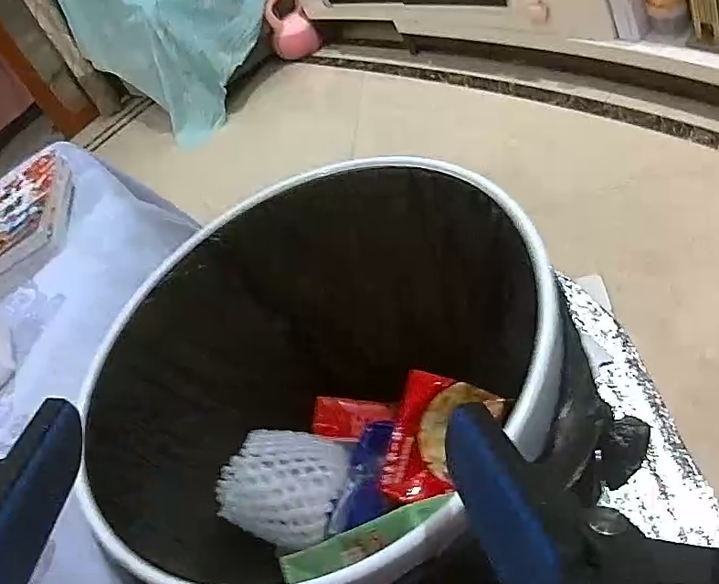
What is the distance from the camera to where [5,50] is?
2123 mm

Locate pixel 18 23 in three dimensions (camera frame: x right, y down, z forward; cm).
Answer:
(-160.5, -130.5, 212.6)

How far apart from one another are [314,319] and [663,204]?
0.742m

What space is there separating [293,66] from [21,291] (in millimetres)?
1634

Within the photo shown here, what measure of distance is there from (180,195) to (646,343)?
1276 millimetres

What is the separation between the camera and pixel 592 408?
0.158 meters

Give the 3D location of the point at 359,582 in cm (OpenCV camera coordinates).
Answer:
(0.3, 7.3, 13.0)

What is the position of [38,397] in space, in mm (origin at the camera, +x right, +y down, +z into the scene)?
(-172, 61, 269)

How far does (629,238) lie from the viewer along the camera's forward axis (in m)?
0.801

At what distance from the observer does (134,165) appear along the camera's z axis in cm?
181.8

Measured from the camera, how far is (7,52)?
2.138 metres

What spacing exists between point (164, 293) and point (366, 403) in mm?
128

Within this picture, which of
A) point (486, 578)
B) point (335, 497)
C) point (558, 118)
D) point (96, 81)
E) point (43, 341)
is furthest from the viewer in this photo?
point (96, 81)

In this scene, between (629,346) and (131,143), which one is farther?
(131,143)

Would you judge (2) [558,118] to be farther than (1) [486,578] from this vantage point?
Yes

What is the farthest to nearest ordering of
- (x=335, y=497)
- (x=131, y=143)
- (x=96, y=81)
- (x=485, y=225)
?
(x=96, y=81) > (x=131, y=143) > (x=335, y=497) > (x=485, y=225)

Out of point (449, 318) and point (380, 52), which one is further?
point (380, 52)

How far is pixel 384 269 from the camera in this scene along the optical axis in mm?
279

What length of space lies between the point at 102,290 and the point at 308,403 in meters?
0.146

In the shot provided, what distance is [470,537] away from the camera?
13.3 cm

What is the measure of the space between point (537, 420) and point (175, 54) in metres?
1.766

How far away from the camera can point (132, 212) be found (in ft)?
1.355

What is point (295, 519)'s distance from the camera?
245 millimetres
